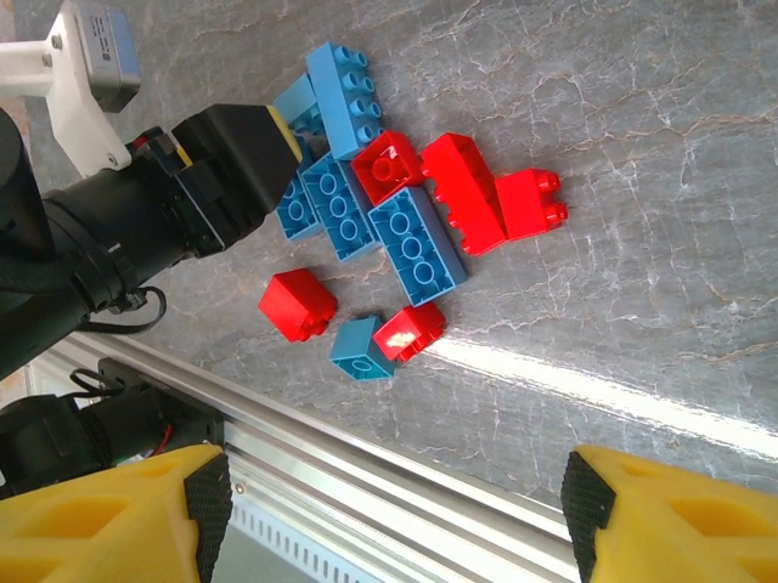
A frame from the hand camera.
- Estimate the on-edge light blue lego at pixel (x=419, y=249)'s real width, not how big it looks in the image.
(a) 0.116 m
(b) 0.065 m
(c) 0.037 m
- (c) 0.037 m
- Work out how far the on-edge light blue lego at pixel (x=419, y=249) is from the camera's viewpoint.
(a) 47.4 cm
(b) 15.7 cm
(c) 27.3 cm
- (c) 27.3 cm
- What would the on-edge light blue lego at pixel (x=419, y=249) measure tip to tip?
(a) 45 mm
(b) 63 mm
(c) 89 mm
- (b) 63 mm
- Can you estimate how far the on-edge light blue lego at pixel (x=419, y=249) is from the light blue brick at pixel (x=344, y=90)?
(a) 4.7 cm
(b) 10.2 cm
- (b) 10.2 cm
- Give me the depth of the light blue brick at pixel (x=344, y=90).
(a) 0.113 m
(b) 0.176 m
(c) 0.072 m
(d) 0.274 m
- (d) 0.274 m
